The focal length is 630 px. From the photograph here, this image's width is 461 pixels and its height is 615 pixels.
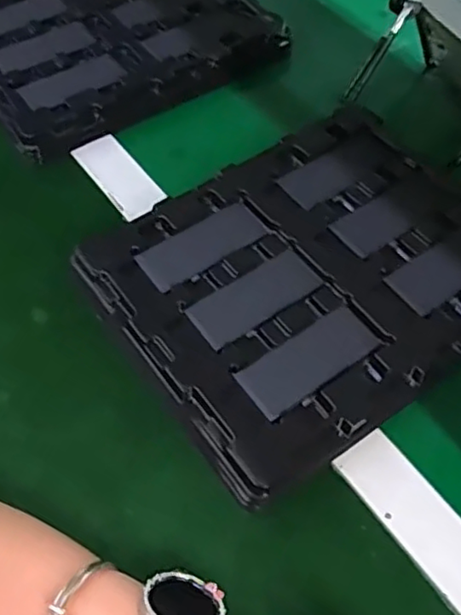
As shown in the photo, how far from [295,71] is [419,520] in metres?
0.42

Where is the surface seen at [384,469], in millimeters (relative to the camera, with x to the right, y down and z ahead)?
(98, 104, 410)

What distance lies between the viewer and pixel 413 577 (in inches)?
14.82

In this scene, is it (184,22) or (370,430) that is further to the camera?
(184,22)

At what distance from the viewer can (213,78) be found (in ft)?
1.91

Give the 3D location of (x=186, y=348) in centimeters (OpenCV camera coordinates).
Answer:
(-2.9, 2.7, 40.6)

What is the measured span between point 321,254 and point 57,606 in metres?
0.28

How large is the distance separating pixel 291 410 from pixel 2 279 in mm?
241

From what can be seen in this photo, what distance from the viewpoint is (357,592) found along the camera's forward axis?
1.224 ft

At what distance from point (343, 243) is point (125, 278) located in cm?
15.8

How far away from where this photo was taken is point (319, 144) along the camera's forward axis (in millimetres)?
513

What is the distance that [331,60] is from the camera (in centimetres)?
61.9

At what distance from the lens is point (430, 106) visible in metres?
0.60

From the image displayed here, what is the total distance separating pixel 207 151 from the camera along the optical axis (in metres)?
0.57

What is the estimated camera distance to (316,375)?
401mm

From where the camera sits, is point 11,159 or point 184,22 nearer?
point 11,159

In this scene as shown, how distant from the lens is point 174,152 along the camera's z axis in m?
0.57

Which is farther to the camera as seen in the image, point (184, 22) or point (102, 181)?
point (184, 22)

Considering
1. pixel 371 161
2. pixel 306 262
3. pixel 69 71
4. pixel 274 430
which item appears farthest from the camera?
pixel 69 71

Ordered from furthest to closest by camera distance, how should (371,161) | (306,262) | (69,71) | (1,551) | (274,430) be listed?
(69,71) → (371,161) → (306,262) → (274,430) → (1,551)

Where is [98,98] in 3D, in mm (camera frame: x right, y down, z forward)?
(-113, -179, 541)

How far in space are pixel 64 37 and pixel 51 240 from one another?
225 millimetres

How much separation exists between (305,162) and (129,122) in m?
0.17
